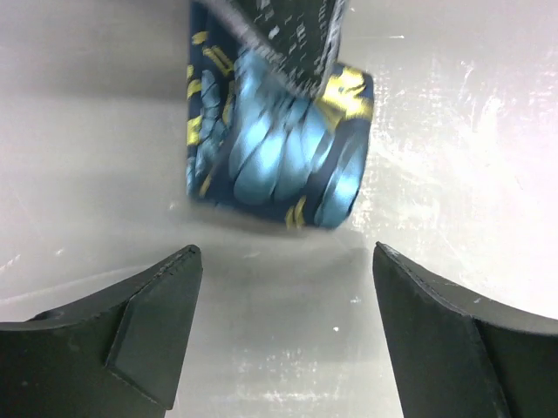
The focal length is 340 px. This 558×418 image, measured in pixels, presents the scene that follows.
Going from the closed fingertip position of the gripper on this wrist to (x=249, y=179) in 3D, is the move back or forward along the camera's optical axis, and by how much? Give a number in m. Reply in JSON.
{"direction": "back", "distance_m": 0.031}

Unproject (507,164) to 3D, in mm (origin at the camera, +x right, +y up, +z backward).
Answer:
(107, 22, -161)

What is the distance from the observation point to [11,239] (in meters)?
0.147

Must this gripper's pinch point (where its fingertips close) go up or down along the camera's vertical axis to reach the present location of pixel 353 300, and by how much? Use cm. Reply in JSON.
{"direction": "down", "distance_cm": 2.4}

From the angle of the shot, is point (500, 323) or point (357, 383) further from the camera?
point (357, 383)

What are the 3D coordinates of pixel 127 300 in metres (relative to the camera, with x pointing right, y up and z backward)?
(-0.040, -0.023, -0.086)

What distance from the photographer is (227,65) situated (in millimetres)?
132

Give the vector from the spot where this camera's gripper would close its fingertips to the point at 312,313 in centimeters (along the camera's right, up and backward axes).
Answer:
(1.3, -3.0, -1.1)

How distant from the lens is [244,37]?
0.106 metres

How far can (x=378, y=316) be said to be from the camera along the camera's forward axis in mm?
163

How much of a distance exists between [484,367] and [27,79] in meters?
0.186

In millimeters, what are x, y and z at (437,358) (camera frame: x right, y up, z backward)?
(39, -38, -85)

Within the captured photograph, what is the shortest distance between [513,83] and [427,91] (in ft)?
0.138

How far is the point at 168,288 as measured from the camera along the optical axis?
0.111 m

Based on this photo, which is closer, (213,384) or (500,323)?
(500,323)

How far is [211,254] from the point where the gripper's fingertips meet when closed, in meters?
0.034

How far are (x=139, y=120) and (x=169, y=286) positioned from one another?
7.7 centimetres

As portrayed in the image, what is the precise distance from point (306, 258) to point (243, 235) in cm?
3.1

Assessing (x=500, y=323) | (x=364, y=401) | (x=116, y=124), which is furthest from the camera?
(x=364, y=401)

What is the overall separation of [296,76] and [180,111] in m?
0.058

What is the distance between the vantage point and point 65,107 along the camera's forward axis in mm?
144

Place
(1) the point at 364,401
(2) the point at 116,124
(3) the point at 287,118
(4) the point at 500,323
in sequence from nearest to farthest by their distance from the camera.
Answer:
(4) the point at 500,323 → (3) the point at 287,118 → (2) the point at 116,124 → (1) the point at 364,401

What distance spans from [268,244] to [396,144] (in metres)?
0.074

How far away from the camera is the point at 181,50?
0.476ft

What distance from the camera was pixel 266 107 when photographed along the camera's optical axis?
0.118m

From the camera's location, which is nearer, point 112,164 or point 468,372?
point 468,372

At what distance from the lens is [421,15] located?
0.496ft
